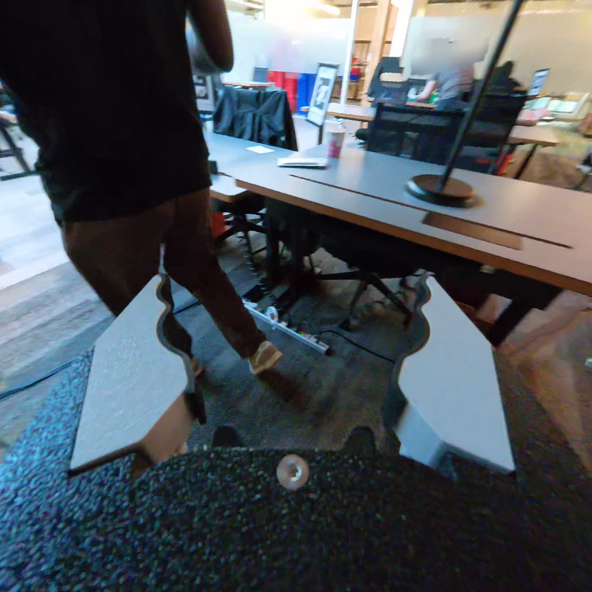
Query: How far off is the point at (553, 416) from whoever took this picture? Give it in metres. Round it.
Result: 1.2
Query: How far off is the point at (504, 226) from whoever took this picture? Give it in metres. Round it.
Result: 0.8
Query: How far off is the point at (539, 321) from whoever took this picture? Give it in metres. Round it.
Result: 1.6
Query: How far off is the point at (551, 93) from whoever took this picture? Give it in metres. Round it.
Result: 4.6
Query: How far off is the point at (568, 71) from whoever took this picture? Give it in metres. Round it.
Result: 4.4
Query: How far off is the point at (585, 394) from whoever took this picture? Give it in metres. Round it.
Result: 1.3
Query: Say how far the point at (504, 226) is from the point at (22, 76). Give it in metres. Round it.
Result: 1.1
